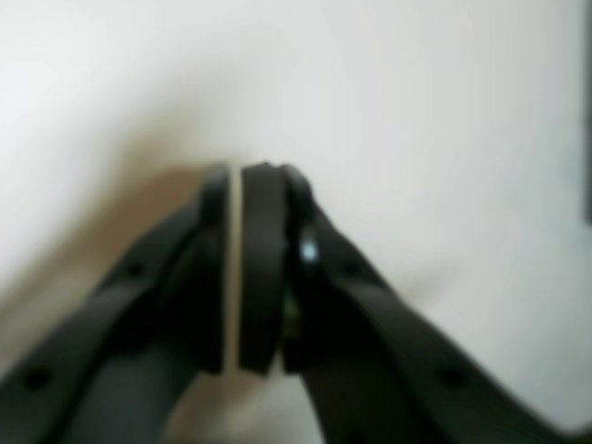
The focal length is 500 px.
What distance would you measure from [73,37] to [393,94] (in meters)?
0.117

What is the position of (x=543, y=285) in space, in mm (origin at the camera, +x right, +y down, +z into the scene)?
(119, 31, 252)

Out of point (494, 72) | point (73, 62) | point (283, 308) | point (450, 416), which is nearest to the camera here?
point (450, 416)

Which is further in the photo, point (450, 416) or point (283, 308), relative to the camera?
point (283, 308)

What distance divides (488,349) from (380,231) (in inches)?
3.54

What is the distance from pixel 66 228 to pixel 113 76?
0.172 feet

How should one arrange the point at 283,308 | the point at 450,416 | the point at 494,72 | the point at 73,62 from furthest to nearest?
the point at 494,72
the point at 73,62
the point at 283,308
the point at 450,416

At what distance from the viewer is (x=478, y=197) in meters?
0.224

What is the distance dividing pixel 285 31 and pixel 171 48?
40 mm

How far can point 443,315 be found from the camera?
0.231 m

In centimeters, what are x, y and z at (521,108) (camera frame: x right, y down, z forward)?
(9.5, -4.8, 22.1)

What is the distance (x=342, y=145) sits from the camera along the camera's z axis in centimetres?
19.2

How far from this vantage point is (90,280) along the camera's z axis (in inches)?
6.53

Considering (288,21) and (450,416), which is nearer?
(450,416)

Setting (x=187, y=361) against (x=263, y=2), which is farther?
(x=263, y=2)

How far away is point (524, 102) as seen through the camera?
8.71 inches

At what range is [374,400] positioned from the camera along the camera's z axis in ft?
0.243

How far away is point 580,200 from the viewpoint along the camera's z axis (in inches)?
9.76

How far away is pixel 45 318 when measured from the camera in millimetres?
163

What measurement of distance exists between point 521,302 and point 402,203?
0.290 ft

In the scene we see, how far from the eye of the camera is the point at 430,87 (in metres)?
0.202

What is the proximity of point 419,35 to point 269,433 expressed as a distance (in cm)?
17.0

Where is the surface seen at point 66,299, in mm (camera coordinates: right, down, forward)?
(-79, 27, 164)
